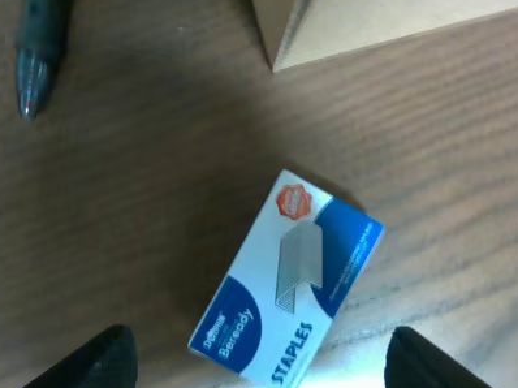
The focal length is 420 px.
Query: How far ahead of the fingertips is the dark pen, measured along the gripper's pointing direction, in mm? Answer in JSON.
Result: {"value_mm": 46}
Query: How far should the fingers shift up or down, in the wrist frame, to be in line with the dark pen, in mm? Answer in JSON. Positive means up.
Result: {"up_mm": 64}
Query: Relative to the TCP, is the dark pen off to the right? Answer in JSON.
Result: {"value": false}
